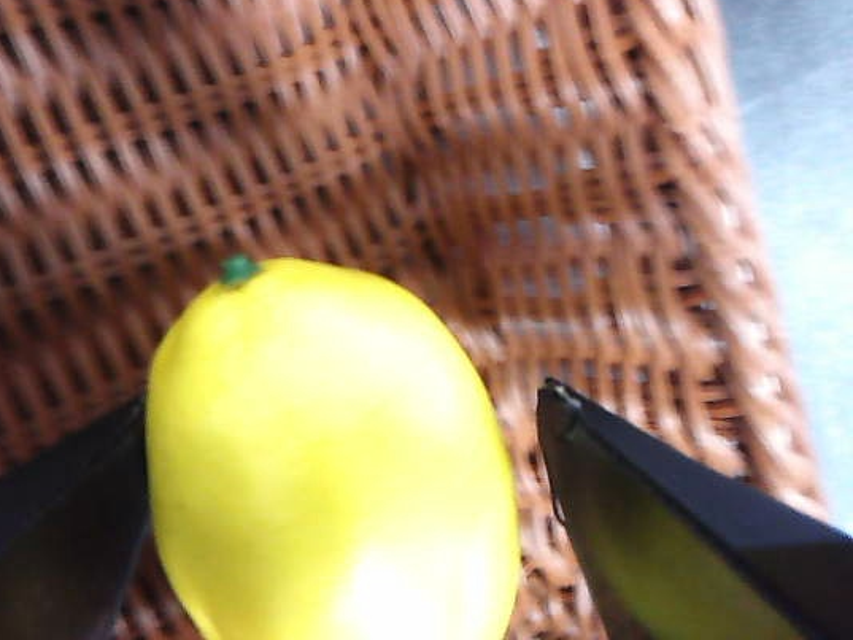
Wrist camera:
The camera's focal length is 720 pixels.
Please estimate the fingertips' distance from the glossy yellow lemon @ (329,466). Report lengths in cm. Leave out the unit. 3.4
